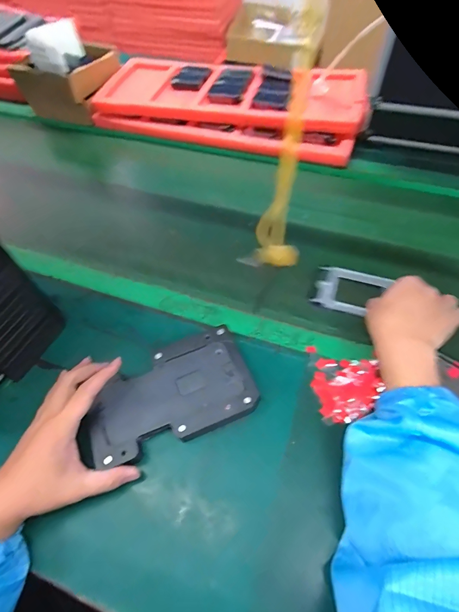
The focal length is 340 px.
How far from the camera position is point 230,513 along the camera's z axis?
0.35 meters

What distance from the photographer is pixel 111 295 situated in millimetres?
516

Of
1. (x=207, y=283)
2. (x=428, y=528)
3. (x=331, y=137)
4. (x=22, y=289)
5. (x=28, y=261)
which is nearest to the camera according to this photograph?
(x=428, y=528)

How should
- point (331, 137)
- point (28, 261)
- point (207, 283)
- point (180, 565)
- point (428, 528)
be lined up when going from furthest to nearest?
point (331, 137)
point (28, 261)
point (207, 283)
point (180, 565)
point (428, 528)

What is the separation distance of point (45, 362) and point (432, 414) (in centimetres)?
45.7

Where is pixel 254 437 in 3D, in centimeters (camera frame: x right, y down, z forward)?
(2.8, 15.0, 38.9)

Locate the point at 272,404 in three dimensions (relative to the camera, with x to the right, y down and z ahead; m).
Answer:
(0.051, 0.117, 0.405)

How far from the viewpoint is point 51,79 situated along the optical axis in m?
0.73

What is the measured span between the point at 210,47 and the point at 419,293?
202.3 centimetres

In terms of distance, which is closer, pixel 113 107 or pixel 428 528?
pixel 428 528

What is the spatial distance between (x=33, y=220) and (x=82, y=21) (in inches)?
76.31

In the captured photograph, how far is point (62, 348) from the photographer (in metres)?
0.48

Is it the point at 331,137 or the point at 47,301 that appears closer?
the point at 47,301

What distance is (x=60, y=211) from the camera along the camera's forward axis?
0.67m

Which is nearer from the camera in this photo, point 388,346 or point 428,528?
point 428,528

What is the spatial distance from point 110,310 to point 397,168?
0.58m

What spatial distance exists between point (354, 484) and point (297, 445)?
0.07 meters

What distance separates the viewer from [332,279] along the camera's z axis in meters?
0.51

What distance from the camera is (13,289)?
15.33 inches

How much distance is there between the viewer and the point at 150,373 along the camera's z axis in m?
0.42

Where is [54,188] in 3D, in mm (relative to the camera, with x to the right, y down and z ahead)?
(-348, -234, 682)

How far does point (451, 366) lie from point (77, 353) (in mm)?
475

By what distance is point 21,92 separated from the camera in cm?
84.4
